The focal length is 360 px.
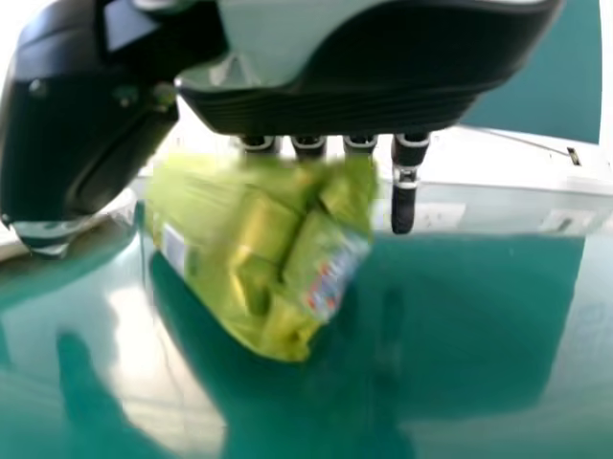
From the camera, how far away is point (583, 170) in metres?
0.55

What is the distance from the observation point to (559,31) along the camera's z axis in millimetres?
551

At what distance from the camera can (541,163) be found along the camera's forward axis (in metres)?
0.55

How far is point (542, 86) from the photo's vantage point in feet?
1.91

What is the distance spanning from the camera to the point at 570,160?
55.7 centimetres

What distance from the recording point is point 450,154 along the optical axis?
1.782 feet

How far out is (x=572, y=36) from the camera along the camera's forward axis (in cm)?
55.3

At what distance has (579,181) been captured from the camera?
54.1 centimetres

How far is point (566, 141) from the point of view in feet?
1.93
